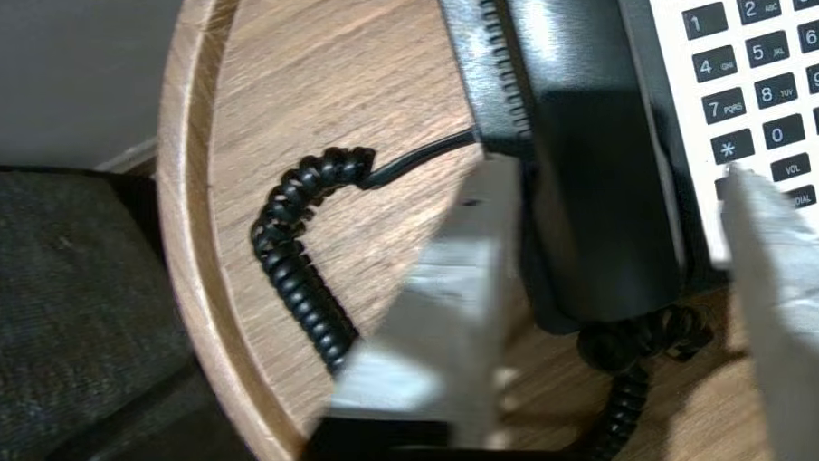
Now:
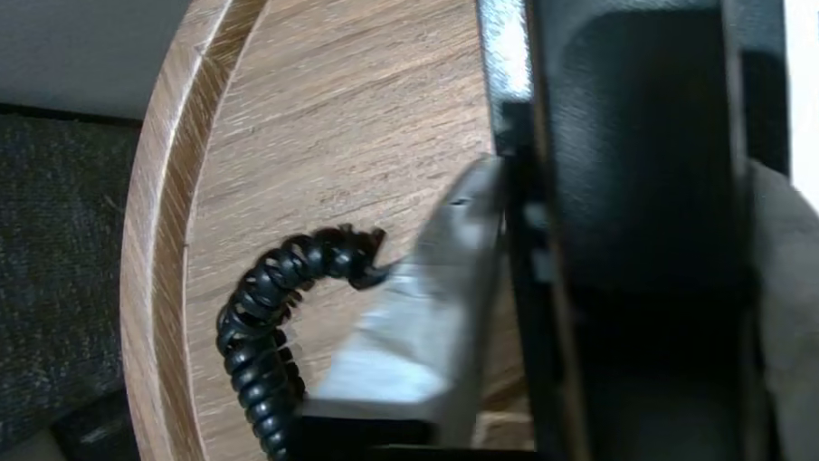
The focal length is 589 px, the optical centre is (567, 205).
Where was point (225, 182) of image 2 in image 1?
[234, 131]
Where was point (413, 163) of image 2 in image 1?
[383, 92]
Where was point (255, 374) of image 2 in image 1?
[287, 271]
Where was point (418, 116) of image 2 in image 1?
[382, 56]
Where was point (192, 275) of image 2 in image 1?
[218, 210]
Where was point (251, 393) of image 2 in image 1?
[285, 286]
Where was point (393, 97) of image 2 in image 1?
[360, 44]
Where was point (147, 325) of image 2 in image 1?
[189, 250]
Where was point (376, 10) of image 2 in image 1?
out of view
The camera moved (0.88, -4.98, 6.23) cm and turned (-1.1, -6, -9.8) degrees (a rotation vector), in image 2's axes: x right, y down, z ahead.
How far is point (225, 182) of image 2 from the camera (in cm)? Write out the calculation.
Same point in image 1: (234, 131)
Lens distortion: small
With the camera's turn undone = (234, 131) rotated by (1.1, 6, 9.8) degrees = (327, 76)
Parallax in y = 76 - 182 = -106 px
Pixels from centre = 76 - 205 = -129 px
Depth = (focal length * move down - pixels from centre * move ahead) / parallax = (589 * (-4.98) - (-129) * 6.23) / (-106) = (-2933.22 - (-803.67)) / (-106) = -2129.55 / (-106) = 20.1 cm
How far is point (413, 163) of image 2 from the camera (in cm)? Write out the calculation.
Same point in image 1: (383, 92)
Lens distortion: small
With the camera's turn undone = (383, 92) rotated by (1.1, 6, 9.8) degrees = (470, 59)
Parallax in y = 59 - 163 = -104 px
Pixels from centre = 59 - 205 = -146 px
Depth = (focal length * move down - pixels from centre * move ahead) / parallax = (589 * (-4.98) - (-146) * 6.23) / (-104) = (-2933.22 - (-909.58)) / (-104) = -2023.64 / (-104) = 19.5 cm
